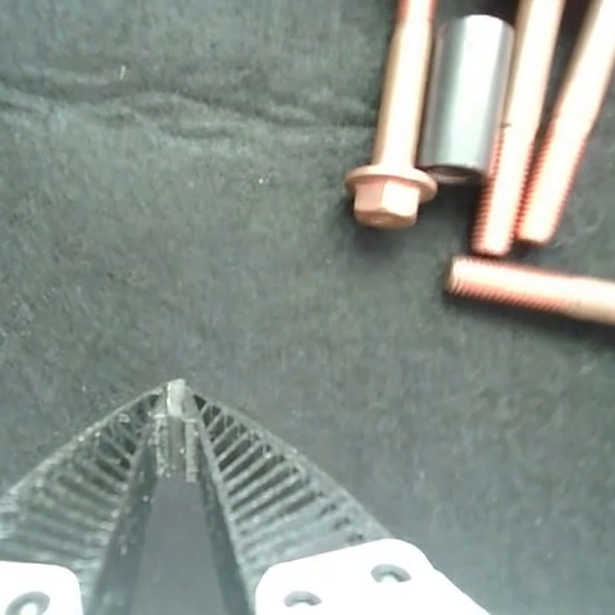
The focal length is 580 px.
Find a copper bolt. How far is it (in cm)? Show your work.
Pixel: (390, 188)
Edges: (389, 46), (391, 227)
Apparent size = √((391 − 389)² + (227 − 46)²) = 181 px
True size ≈ 4.8 cm
Distance = focal length × true size / apparent size = 580 × 4.8 / 181 = 15.4 cm
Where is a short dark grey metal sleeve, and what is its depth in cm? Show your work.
Pixel: (473, 45)
Edges: (426, 93), (502, 105)
Apparent size = √((502 − 426)² + (105 − 93)²) = 77 px
True size ≈ 1.9 cm
Distance = focal length × true size / apparent size = 580 × 1.9 / 77 = 14.3 cm
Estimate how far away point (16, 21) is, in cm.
16.8
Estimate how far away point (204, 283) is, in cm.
15.4
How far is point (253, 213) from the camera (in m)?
0.155
